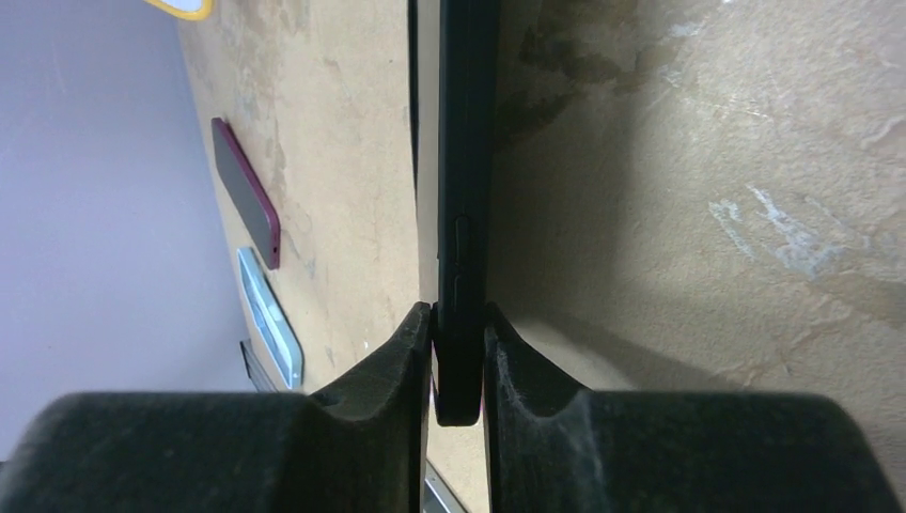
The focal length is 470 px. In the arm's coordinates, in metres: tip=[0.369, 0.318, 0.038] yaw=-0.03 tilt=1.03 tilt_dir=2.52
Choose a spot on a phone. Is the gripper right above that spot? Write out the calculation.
Phone: pixel (240, 181)
Spot straight below the gripper: (510, 293)
Offset right in the image ≈ -0.337 m
Offset up in the image ≈ -0.019 m, ignoring height (the point only appears above the landing spot because of the viewpoint)
Image right, in the arm's axes = (cos(yaw), sin(yaw)) = (cos(-0.03), sin(-0.03)) = (1.000, -0.030)
Image up, in the arm's axes = (-sin(yaw), cos(yaw)) = (0.030, 1.000)
Move = offset right × image right + offset up × image up = -0.337 × (1.000, -0.030) + (-0.019) × (0.030, 1.000) = (-0.338, -0.009) m
New position = tip + move = (0.369, 0.318) + (-0.338, -0.009) = (0.031, 0.309) m
Length of the move = √((-0.338)² + (-0.009)²) = 0.338 m
Lined up (within 0.02 m)? 0.338 ≥ 0.02, so no
